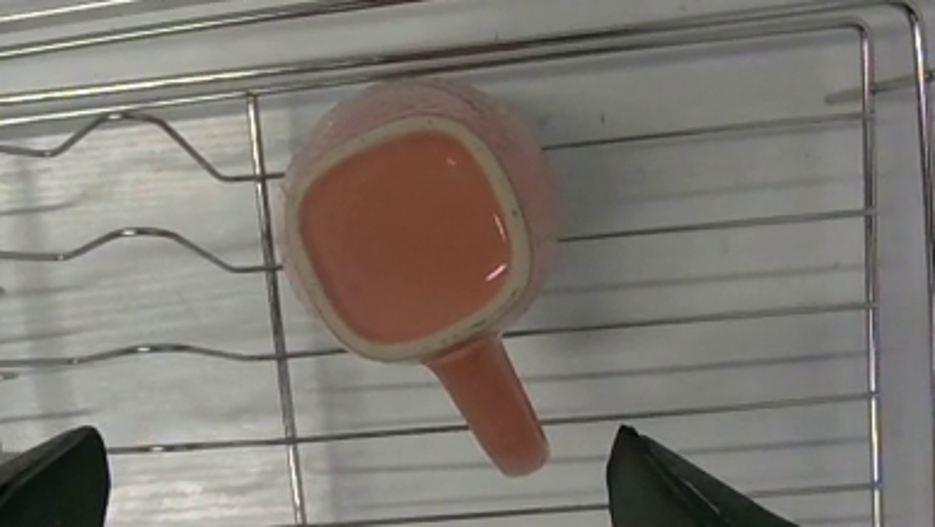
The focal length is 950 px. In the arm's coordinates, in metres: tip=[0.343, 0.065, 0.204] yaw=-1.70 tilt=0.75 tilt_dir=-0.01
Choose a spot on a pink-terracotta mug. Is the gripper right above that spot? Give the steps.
Pink-terracotta mug: at (424, 209)
Where the gripper would land: (398, 379)
Gap right in the picture ≈ 0.006 m
Gap up in the picture ≈ 0.038 m
Picture right, in the arm's axes = (cos(yaw), sin(yaw)) = (cos(-1.70), sin(-1.70)) = (-0.129, -0.992)
Picture up, in the arm's axes = (-sin(yaw), cos(yaw)) = (0.992, -0.129)
Move = gap right × picture right + gap up × picture up = 0.006 × (-0.129, -0.992) + 0.038 × (0.992, -0.129) = (0.037, -0.011) m
New position = tip + move = (0.343, 0.065) + (0.037, -0.011) = (0.380, 0.054) m
Distance to move = √(0.037² + (-0.011)²) = 0.039 m
Lined up (within 0.02 m)? 0.039 ≥ 0.02, so no
